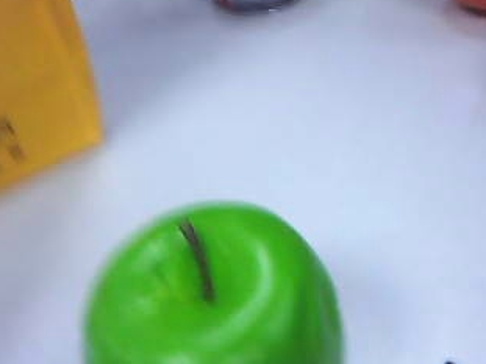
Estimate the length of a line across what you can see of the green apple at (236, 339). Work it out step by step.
Real size ≈ 7.4 cm
Edges: (83, 339), (343, 339)
Apparent size = 343 - 83 = 260 px
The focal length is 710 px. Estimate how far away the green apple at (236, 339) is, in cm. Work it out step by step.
Depth = focal length * real size / apparent size = 710 * 7.4 / 260 = 20.2 cm
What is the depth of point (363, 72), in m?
0.41
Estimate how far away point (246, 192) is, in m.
0.34
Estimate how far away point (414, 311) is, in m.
0.27
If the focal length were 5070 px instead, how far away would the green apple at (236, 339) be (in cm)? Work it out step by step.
Depth = focal length * real size / apparent size = 5070 * 7.4 / 260 = 144.3 cm
